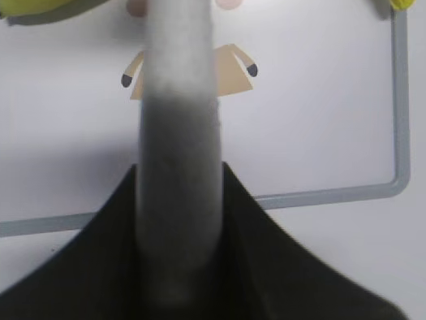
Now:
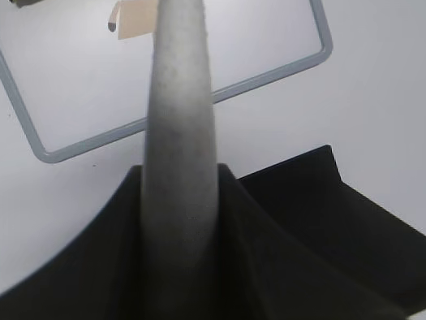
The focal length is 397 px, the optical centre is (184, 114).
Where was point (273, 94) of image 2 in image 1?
[313, 218]
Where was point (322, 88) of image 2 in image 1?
[380, 226]
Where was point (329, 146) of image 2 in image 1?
hidden
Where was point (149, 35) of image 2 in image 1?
hidden
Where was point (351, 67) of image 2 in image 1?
[424, 210]
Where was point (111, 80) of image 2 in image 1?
[106, 149]
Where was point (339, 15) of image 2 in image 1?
out of view
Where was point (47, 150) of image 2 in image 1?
out of view
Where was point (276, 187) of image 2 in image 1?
out of view
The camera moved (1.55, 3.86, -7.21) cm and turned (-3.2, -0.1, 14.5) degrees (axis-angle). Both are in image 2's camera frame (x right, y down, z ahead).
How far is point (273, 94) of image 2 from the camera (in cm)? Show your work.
Same point in image 1: (313, 218)
Lens distortion: small
Without the rotation = (313, 218) rotated by (3.2, 0.1, -14.5) degrees = (331, 160)
Parallax in y = 160 − 94 = 66 px
Pixels from centre = 160 − 114 = 46 px
Depth = (focal length × move down − pixels from centre × move ahead) / parallax = (397 × 3.86 − 46 × (-7.21)) / 66 = (1532.42 − (-331.66)) / 66 = 1864.08 / 66 = 28.2 cm
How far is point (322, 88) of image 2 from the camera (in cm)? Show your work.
Same point in image 1: (380, 226)
Lens distortion: small
Without the rotation = (380, 226) rotated by (3.2, 0.1, -14.5) degrees = (398, 151)
Parallax in x = 398 − 322 = 76 px
Pixels from centre = 398 − 184 = 214 px
Depth = (focal length × move right − pixels from centre × move ahead) / parallax = (397 × 1.55 − 214 × (-7.21)) / 76 = (615.35 − (-1542.94)) / 76 = 2158.29 / 76 = 28.4 cm
